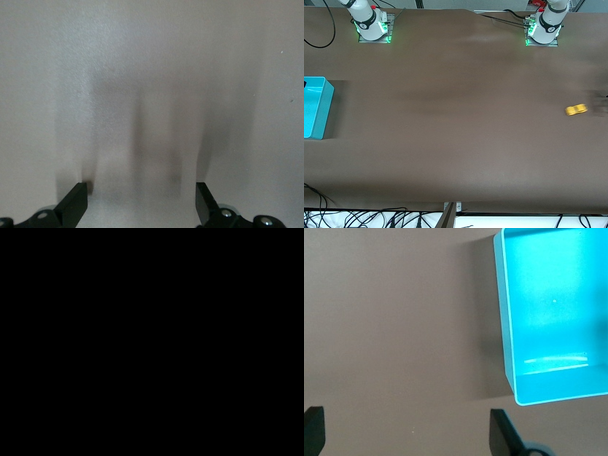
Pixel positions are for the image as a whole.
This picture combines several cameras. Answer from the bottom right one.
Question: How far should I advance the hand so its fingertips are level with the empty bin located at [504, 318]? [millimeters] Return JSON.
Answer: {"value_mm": 373}

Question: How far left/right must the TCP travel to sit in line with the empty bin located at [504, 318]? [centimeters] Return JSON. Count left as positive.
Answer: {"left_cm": -15.9}

